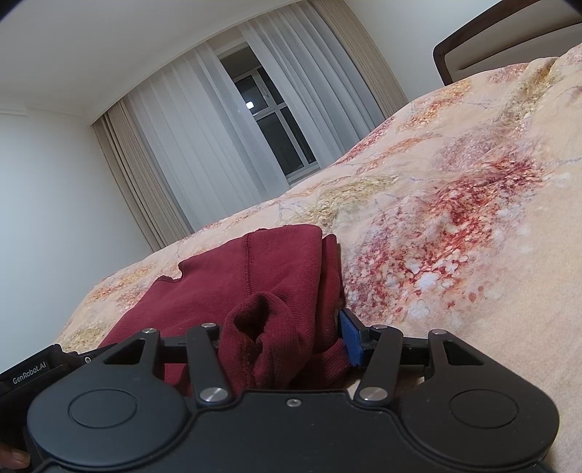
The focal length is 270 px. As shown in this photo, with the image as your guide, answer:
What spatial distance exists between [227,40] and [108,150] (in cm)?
181.2

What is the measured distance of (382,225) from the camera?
0.214 metres

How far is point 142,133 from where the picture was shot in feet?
8.056

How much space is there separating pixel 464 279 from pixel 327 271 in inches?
3.29

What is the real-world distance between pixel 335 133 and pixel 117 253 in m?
2.419

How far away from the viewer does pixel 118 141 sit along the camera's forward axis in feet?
7.943

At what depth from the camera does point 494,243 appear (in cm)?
11.4

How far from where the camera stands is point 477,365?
6.6cm

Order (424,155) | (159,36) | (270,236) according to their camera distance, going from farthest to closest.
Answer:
(159,36) → (424,155) → (270,236)

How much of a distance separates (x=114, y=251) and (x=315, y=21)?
10.333ft

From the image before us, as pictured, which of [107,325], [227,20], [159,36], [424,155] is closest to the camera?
[424,155]

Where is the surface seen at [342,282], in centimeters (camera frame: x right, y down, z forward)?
(3.1, 2.1, 17.3)

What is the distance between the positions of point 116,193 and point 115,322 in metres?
2.650

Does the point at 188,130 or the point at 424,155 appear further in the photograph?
the point at 188,130

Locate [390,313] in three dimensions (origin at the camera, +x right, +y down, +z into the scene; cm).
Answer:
(4.6, 3.0, 12.3)

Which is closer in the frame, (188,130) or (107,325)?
(107,325)

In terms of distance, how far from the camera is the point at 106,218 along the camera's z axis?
2155 millimetres

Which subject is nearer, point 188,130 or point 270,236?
point 270,236

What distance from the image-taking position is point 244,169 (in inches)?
103.73

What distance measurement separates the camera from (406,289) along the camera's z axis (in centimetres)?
13.1

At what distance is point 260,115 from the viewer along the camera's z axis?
3.184 m

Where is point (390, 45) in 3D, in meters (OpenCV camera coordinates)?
(0.939, -2.009, 1.998)

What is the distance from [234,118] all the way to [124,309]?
2492mm
